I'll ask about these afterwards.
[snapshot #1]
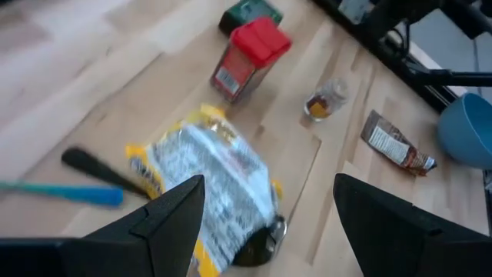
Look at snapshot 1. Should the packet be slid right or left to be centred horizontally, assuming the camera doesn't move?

Left.

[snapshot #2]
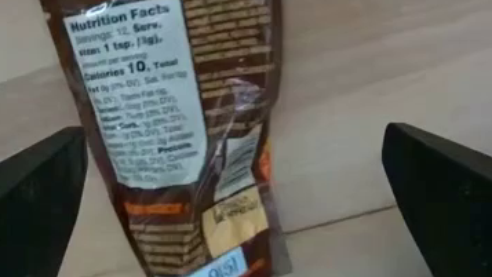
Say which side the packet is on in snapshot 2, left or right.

Left.

